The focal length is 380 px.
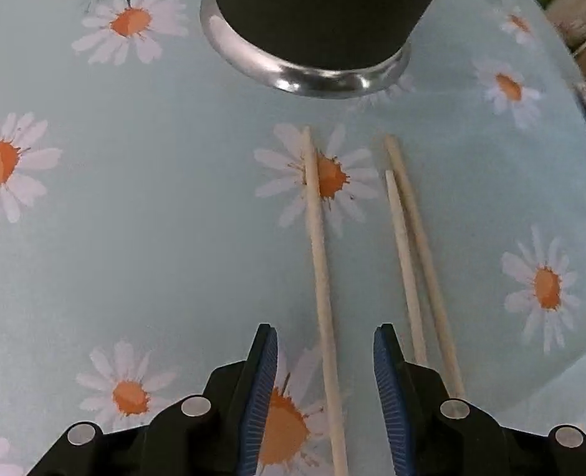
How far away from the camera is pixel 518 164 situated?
7.53 inches

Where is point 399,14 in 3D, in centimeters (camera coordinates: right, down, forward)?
(4.4, -9.7, 14.2)

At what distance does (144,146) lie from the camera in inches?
5.90

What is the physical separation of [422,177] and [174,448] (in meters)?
0.154

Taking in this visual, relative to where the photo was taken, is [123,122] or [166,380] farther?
[123,122]

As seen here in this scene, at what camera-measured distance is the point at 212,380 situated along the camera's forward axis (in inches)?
3.64

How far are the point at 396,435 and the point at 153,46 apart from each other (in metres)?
0.190

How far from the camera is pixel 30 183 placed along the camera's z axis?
0.135 m

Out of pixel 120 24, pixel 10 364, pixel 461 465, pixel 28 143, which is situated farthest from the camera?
pixel 120 24

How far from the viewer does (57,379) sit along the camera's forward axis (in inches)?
4.60

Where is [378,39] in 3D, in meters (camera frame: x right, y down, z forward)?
(0.037, -0.090, 0.156)

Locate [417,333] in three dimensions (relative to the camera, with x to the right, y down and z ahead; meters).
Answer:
(0.050, 0.039, 0.147)

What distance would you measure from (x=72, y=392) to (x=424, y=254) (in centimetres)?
15.3

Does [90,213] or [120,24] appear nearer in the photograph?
[90,213]

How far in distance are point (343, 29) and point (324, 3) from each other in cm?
1.7

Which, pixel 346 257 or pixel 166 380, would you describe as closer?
pixel 166 380

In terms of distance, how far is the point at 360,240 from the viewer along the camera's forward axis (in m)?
0.157

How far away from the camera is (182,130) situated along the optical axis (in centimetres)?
15.6

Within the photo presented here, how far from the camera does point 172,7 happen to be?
17.5 centimetres

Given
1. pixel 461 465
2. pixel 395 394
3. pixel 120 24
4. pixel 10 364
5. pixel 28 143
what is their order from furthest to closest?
pixel 120 24 → pixel 28 143 → pixel 10 364 → pixel 395 394 → pixel 461 465

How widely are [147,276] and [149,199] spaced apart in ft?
0.099

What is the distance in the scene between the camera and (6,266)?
0.405ft

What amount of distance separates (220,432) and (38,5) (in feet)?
0.794
